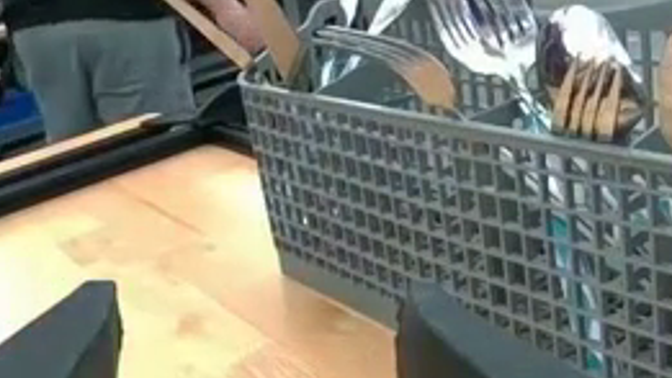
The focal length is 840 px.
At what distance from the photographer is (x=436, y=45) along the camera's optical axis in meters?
0.479

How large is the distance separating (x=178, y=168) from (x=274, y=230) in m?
0.280

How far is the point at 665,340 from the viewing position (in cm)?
33.0

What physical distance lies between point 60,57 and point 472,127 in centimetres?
122.1

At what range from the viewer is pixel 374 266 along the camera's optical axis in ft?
1.508

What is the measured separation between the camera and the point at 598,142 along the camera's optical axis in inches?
12.65

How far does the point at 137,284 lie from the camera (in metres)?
0.568

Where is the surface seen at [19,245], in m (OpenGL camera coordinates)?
(-0.264, -0.047, -0.659)

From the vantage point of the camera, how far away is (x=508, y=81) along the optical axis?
1.408ft

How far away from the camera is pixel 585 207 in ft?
1.093

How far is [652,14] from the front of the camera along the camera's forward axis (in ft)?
1.249

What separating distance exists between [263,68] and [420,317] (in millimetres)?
430

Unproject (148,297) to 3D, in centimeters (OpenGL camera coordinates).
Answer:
(-12.7, -7.2, -54.6)

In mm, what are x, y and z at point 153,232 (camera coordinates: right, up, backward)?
(-147, -35, -649)

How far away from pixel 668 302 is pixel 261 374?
20.8 cm

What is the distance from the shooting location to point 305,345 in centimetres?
46.9
